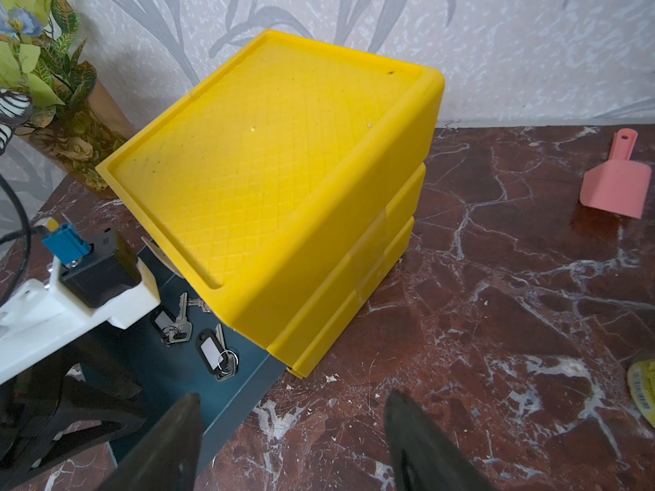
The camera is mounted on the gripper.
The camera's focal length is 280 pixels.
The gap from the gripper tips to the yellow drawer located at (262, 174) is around 5.2 inches.
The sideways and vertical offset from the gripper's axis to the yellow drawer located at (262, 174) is 0.9 inches to the left and 1.8 inches up.
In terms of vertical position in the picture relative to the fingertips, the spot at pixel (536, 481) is further down.
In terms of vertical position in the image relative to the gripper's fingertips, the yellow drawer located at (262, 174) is further up.
